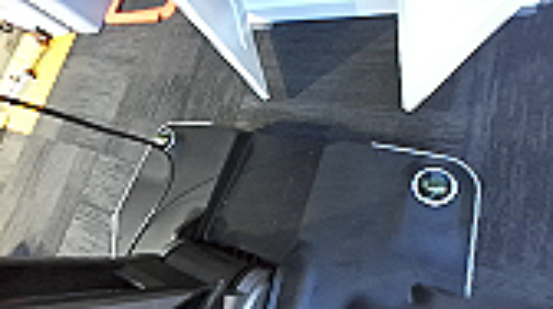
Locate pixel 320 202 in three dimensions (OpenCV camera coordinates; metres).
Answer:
(0.087, 0.075, 0.479)

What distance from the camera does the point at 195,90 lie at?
1085 mm

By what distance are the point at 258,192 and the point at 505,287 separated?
1.719ft

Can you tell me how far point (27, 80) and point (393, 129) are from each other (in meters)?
1.87

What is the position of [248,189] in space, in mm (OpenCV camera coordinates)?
(-40, 65, 580)

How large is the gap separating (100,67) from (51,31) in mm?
513

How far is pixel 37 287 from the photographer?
0.877 feet

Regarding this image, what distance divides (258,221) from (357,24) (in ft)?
2.26

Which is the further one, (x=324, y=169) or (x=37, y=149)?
(x=37, y=149)

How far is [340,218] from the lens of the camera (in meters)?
0.46

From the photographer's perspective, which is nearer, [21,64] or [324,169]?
[324,169]

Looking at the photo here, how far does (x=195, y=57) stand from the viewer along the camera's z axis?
1.14 metres

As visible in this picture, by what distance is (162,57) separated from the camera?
1220 mm

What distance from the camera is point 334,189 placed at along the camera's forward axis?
48.0cm

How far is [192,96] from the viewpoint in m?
1.08

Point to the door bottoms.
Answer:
(225, 37)

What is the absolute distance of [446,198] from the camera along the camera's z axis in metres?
0.40

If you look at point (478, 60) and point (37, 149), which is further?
point (37, 149)
